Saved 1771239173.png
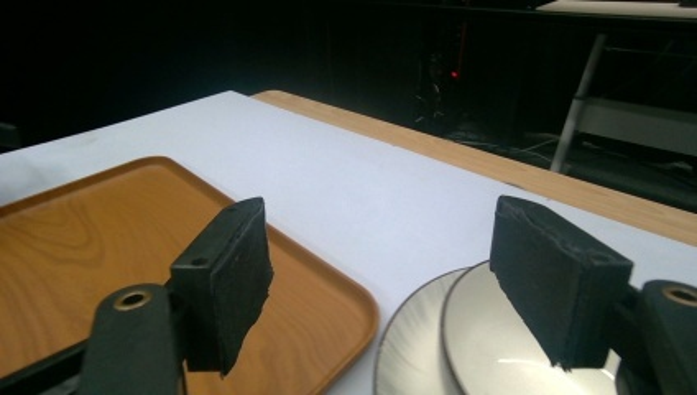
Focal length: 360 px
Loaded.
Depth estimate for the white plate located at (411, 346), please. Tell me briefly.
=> Looks like 21.7 cm.
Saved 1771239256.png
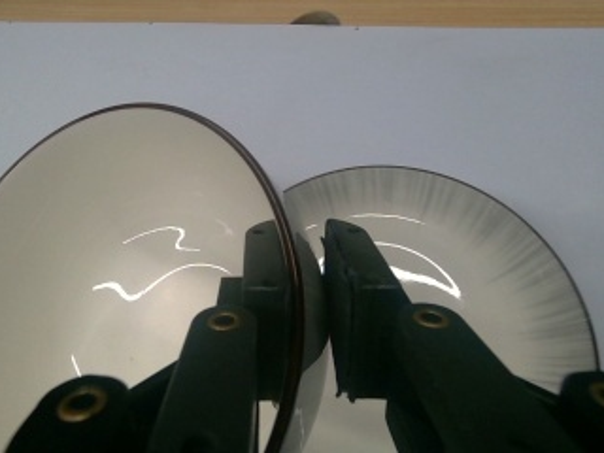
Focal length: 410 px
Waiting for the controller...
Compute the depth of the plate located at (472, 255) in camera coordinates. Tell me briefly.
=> Somewhere near 21.7 cm.
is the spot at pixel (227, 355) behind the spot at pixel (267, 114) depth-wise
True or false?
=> False.
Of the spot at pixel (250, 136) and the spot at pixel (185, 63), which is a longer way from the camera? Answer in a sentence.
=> The spot at pixel (185, 63) is the more distant one.
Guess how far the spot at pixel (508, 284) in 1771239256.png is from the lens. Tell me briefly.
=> 20.8 cm.
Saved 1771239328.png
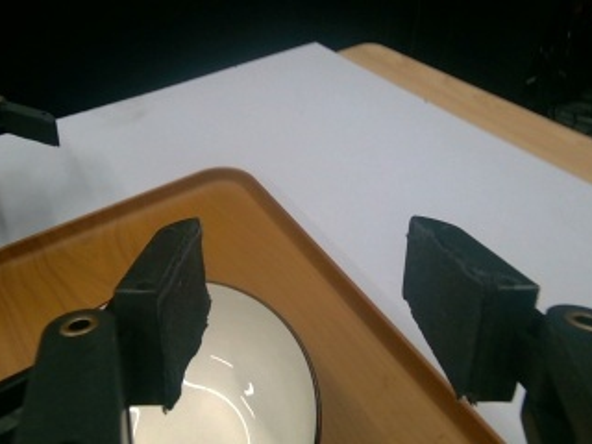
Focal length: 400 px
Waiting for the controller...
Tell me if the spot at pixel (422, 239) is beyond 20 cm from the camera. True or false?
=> False.
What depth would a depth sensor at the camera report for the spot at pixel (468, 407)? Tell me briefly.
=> About 19.8 cm from the camera.
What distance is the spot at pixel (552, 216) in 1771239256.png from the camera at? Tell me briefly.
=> 23.9 cm, roughly.
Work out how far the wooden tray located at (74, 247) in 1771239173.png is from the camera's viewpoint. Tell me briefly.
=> 32.2 cm, roughly.
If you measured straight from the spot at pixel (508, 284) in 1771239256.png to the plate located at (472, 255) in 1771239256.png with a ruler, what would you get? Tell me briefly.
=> roughly 2.1 cm
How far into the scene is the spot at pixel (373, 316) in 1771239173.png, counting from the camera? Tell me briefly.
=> 24.1 cm, roughly.
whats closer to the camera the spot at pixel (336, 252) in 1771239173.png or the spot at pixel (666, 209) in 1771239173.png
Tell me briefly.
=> Should be the spot at pixel (336, 252) in 1771239173.png.
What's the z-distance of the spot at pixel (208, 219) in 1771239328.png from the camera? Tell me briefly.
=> Somewhere near 30.5 cm.
